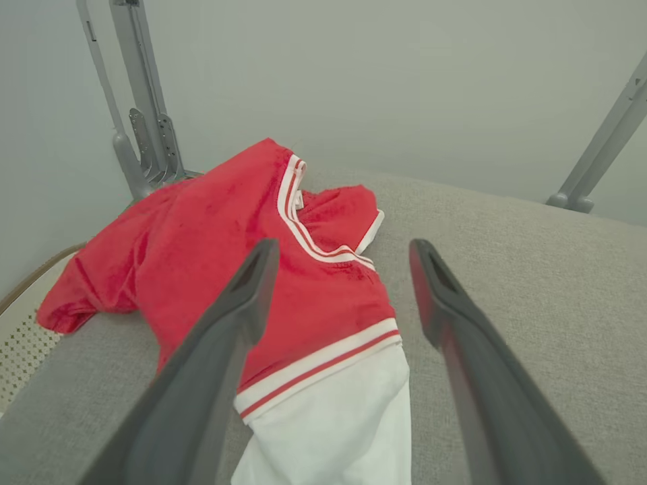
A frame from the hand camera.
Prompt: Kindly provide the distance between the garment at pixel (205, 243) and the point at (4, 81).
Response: 48.8 centimetres

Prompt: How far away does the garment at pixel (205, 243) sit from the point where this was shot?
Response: 25.6 centimetres

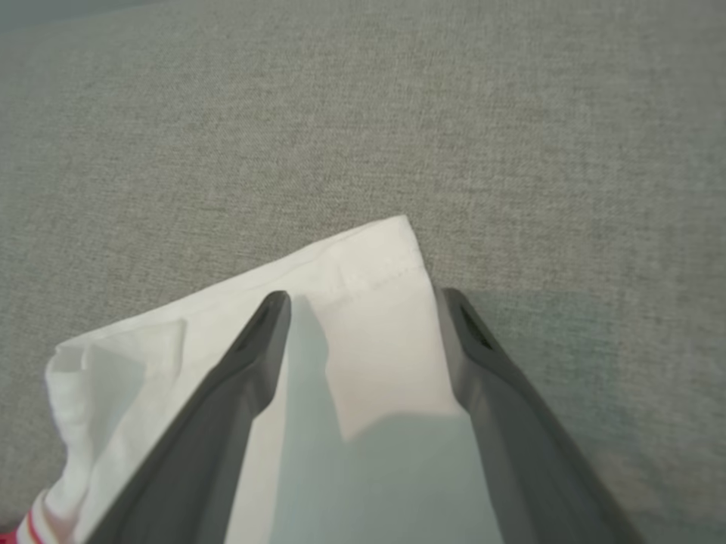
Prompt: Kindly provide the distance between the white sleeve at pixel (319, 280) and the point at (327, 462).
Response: 5.9 centimetres

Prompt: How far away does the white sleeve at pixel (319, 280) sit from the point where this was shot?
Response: 13.2 centimetres

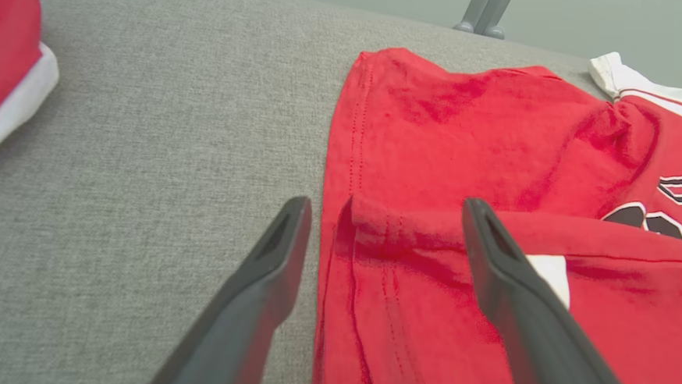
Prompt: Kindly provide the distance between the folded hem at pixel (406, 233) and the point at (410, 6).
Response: 57.4 centimetres

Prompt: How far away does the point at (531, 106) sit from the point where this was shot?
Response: 21.7 centimetres

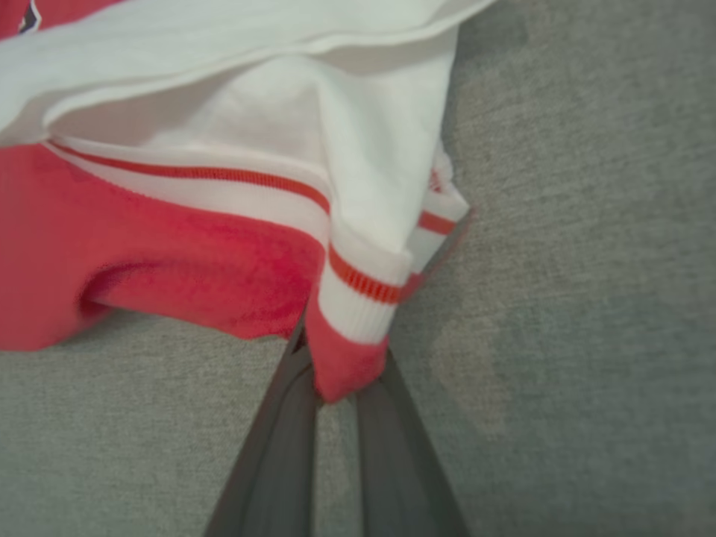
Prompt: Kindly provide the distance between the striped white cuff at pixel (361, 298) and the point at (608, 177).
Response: 6.7 centimetres

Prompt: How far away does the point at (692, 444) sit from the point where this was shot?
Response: 8.1 centimetres

